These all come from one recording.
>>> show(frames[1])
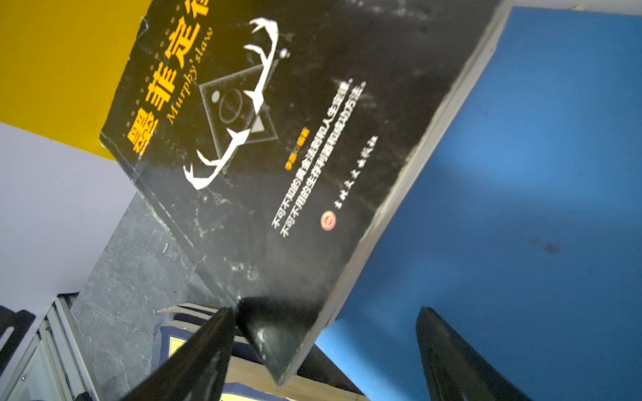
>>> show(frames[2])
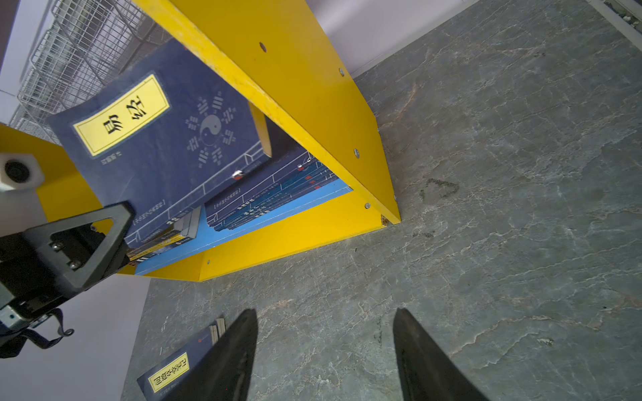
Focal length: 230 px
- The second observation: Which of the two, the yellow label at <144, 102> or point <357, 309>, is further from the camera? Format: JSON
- {"result": "point <357, 309>"}
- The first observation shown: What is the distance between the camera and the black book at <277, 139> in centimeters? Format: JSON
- {"result_cm": 10.0}
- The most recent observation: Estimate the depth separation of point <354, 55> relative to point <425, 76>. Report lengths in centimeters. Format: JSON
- {"result_cm": 9.9}
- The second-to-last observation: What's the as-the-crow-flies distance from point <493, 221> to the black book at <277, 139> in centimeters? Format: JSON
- {"result_cm": 10.3}
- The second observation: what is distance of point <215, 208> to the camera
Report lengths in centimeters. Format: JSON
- {"result_cm": 28.6}
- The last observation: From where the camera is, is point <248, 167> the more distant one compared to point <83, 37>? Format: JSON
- {"result": false}
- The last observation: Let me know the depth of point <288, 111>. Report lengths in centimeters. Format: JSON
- {"result_cm": 14.6}
